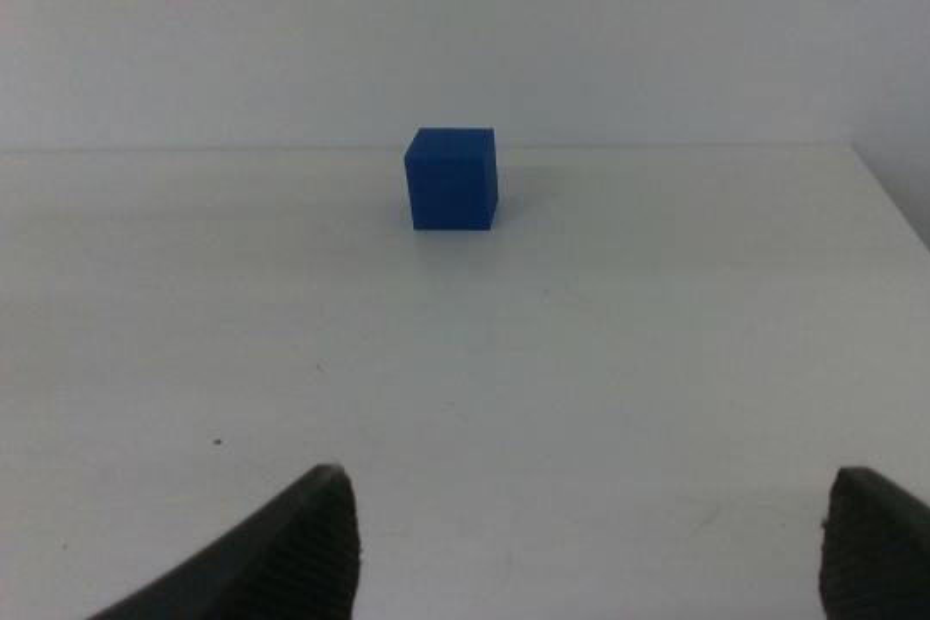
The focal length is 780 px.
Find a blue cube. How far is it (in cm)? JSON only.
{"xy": [452, 178], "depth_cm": 49.7}
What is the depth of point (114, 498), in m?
0.326
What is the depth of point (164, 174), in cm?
59.7
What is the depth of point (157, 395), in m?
0.382
